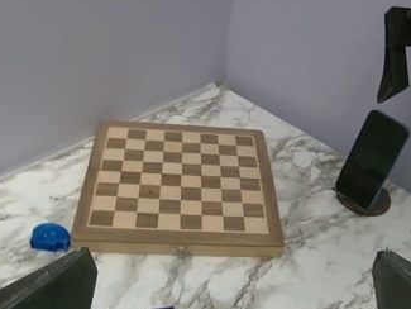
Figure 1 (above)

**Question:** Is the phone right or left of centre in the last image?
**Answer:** right

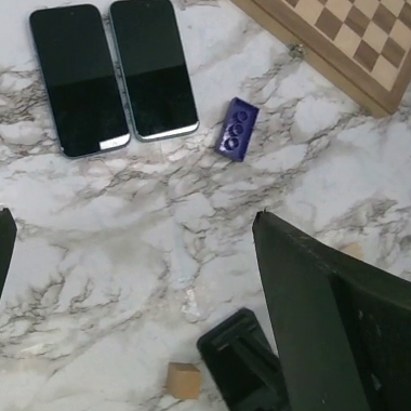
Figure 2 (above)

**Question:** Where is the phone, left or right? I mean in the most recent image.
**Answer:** left

